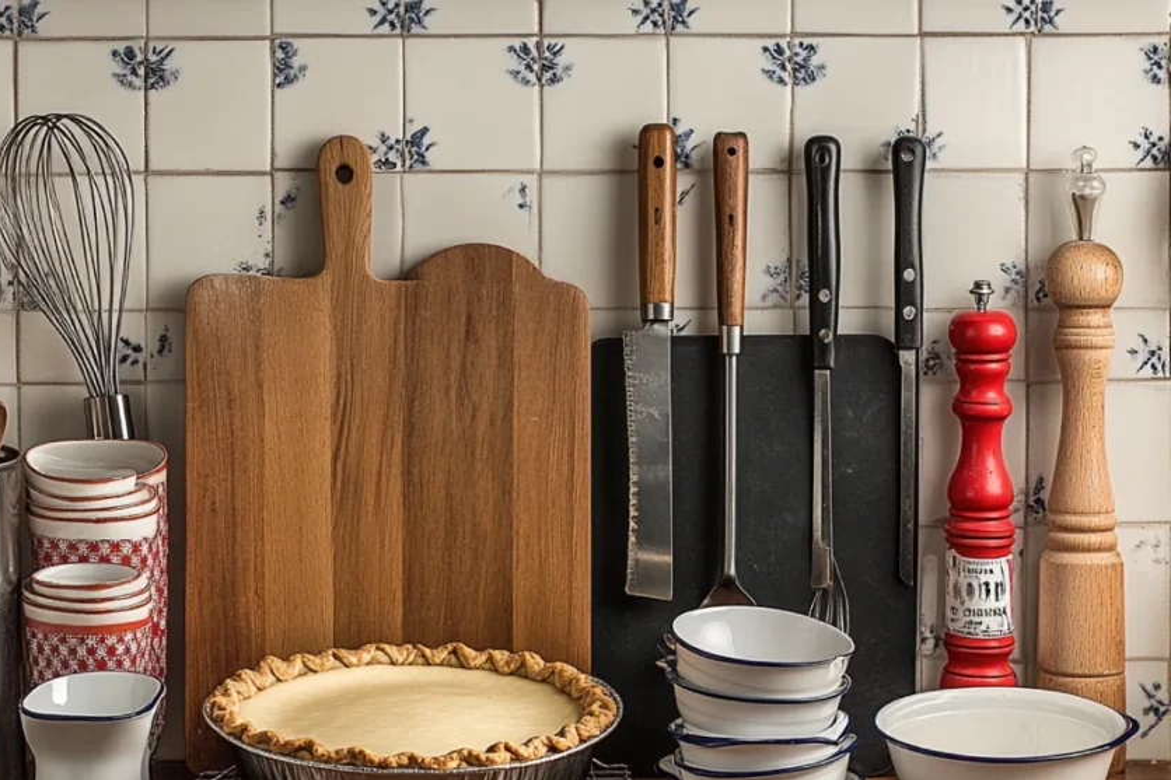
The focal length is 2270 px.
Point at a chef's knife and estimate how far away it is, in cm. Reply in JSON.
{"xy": [653, 373], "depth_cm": 139.4}
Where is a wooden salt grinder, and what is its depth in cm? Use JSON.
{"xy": [1084, 474], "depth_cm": 139.2}
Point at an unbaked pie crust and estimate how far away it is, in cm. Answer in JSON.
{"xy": [411, 707], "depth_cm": 129.3}
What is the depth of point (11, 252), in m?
1.406
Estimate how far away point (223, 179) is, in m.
1.409
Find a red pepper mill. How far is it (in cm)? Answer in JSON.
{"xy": [979, 503], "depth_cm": 138.9}
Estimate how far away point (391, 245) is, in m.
1.412
